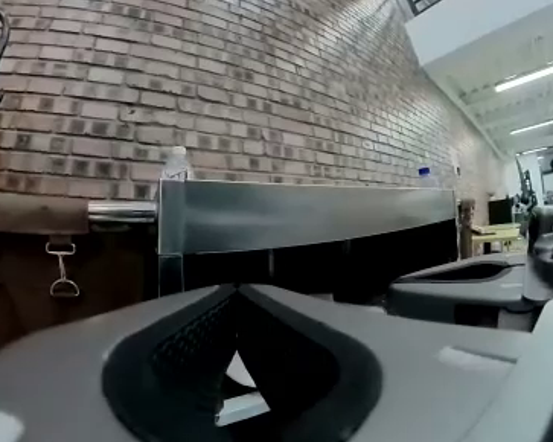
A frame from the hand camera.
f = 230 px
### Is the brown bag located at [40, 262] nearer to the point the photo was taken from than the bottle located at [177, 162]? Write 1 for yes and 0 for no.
1

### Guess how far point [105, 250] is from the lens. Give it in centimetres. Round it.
around 21 centimetres

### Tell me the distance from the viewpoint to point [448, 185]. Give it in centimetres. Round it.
around 219 centimetres

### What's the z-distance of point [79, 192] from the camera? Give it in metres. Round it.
around 0.49 metres

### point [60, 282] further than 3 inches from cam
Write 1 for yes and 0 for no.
1

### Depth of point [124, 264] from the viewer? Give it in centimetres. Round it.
around 23 centimetres

